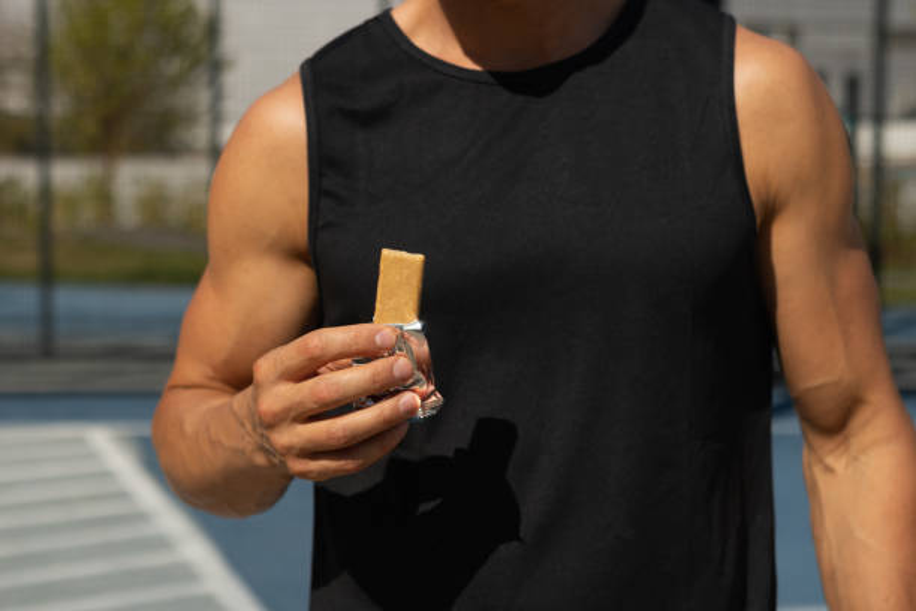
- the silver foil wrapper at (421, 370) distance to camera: 1.2 m.
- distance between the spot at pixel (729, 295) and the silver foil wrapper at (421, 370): 0.3 m.
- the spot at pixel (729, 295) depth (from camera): 1.3 m.
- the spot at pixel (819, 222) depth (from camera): 1.3 m.
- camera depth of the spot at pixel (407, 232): 1.3 m.
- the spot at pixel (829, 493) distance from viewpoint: 1.4 m.
